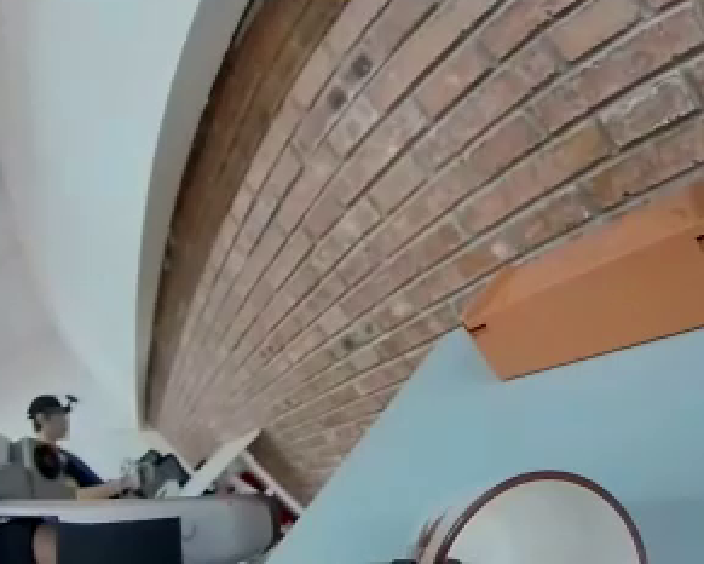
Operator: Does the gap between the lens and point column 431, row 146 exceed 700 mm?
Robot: no
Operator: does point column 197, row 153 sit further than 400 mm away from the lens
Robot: yes
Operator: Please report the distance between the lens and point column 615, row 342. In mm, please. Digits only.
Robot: 239
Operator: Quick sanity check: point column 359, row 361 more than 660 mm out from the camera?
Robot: yes
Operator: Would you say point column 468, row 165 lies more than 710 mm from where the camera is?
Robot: no
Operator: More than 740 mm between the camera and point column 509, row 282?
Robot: no
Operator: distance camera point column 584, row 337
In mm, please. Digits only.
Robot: 256
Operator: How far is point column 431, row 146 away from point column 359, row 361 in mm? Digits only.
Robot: 525
